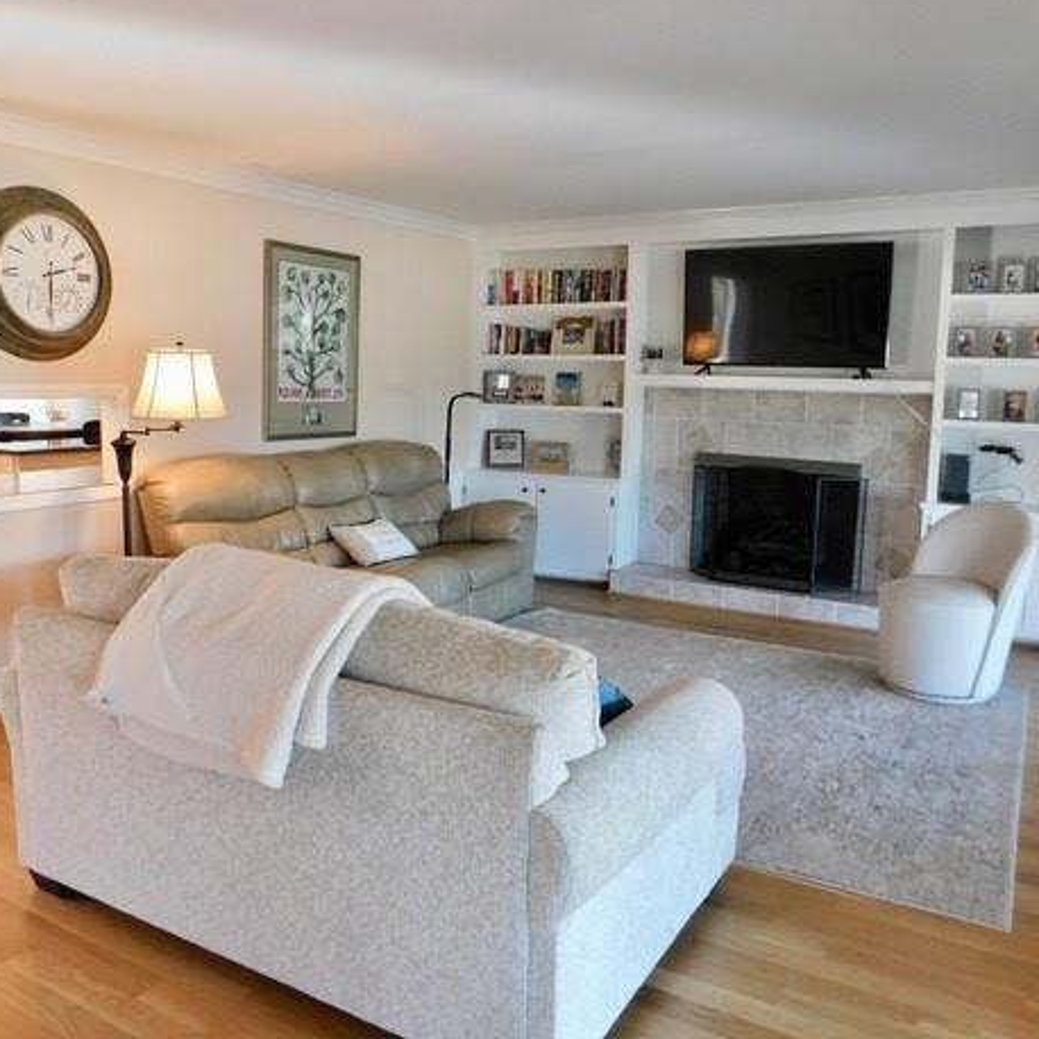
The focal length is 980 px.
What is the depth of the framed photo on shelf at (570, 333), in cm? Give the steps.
Edge pixels: (552, 336), (594, 335)
True size: about 29.3 cm
Apparent size = sqrt((594 - 552)^2 + (336 - 335)^2) = 42 px
Depth = focal length * true size / apparent size = 980 * 29.3 / 42 = 683.7 cm
